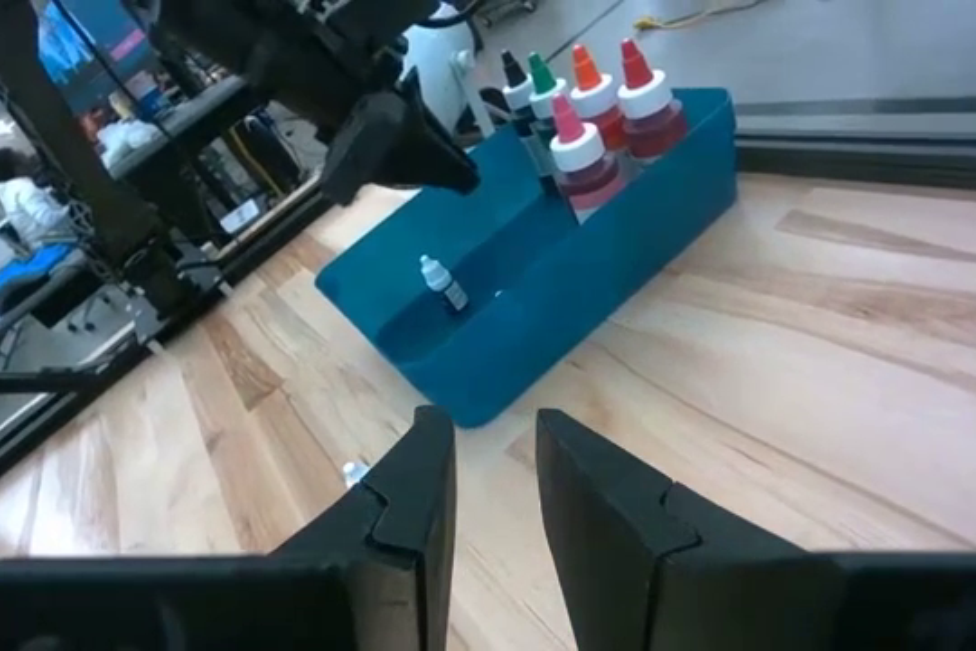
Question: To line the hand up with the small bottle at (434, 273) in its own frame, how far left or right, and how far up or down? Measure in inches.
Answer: 0.6 inches to the left; 2.1 inches down

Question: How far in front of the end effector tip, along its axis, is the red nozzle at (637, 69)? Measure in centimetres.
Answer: 25.5 centimetres

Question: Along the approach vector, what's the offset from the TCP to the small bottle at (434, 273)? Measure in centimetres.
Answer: 30.8 centimetres

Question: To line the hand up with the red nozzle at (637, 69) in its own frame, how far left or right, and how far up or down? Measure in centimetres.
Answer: 9.7 centimetres to the right; 7.7 centimetres up

